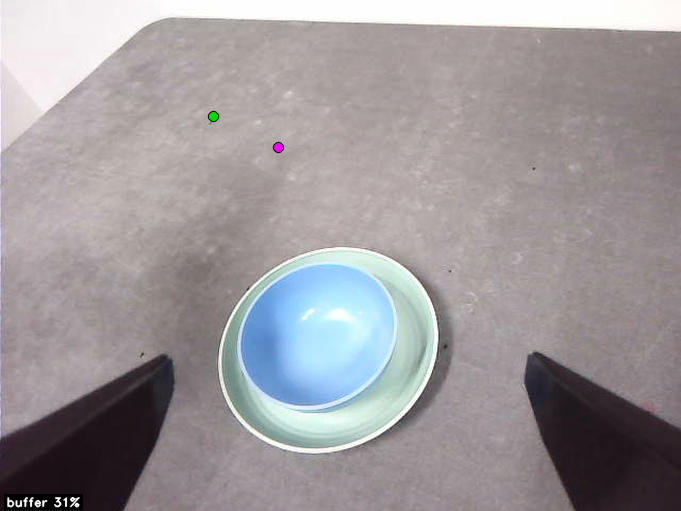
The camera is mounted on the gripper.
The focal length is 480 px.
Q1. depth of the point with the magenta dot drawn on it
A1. 64.4 centimetres

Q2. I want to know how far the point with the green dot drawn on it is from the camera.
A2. 71.8 centimetres

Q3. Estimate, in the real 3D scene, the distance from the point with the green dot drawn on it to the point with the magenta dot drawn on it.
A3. 14.4 centimetres

